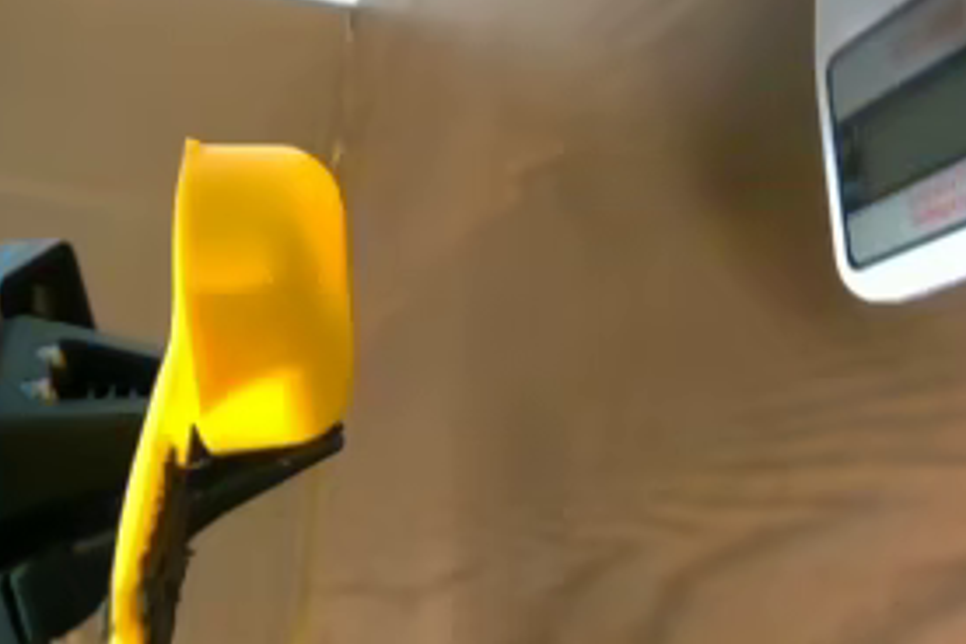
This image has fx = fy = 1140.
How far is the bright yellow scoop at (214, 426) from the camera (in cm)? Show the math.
Actual span ≈ 3.2 cm
Edge pixels: (149, 415), (307, 442)
Apparent span = √((307 - 149)² + (442 - 415)²) = 160 px
Depth = focal length · actual span / apparent span = 1140 · 3.2 / 160 = 22.8 cm
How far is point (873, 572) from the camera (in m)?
0.277
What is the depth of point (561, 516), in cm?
46.2
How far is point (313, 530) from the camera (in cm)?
95.5
